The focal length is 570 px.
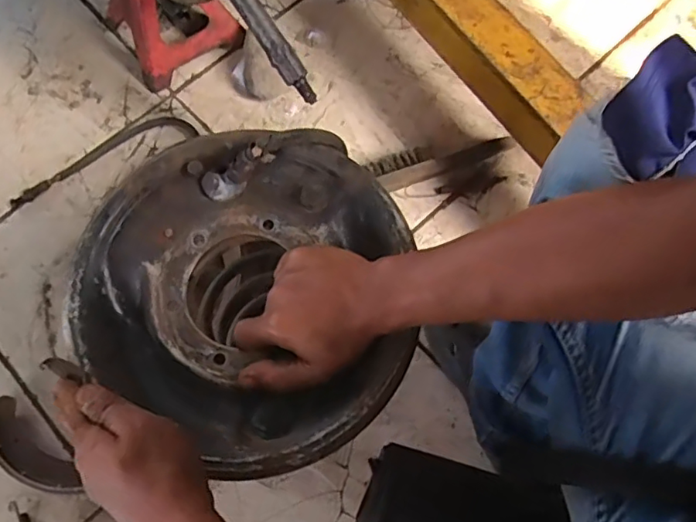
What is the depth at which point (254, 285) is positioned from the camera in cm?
60.5

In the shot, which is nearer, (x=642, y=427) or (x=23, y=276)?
(x=642, y=427)

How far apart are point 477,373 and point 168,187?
14.47 inches

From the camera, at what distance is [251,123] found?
2.790 feet

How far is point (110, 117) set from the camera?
848 millimetres

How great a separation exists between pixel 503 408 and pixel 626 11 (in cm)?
70.4

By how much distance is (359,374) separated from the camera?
0.430 meters

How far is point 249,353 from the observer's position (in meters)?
0.436

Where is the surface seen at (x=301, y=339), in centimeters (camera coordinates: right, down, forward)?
(-3.3, 5.5, 40.3)

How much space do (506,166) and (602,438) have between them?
1.650ft

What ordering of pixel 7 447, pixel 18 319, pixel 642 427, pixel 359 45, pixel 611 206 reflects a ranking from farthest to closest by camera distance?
1. pixel 359 45
2. pixel 18 319
3. pixel 7 447
4. pixel 642 427
5. pixel 611 206

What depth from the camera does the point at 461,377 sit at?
699mm

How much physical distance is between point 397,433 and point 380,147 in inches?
15.87

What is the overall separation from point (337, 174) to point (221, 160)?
9.9cm

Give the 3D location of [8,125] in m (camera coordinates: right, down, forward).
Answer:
(-0.500, -0.200, 0.844)

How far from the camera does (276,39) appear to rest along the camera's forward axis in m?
0.606

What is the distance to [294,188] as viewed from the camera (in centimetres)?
47.6

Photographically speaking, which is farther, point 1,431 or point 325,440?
point 1,431

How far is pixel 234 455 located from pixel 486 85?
52.9cm

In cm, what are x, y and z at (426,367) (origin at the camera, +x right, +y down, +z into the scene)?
(10.0, 13.5, 73.0)

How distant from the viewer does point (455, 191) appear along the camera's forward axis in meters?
0.816

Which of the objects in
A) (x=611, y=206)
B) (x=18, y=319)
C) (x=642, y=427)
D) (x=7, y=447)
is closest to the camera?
(x=611, y=206)

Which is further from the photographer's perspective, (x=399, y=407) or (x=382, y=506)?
(x=399, y=407)
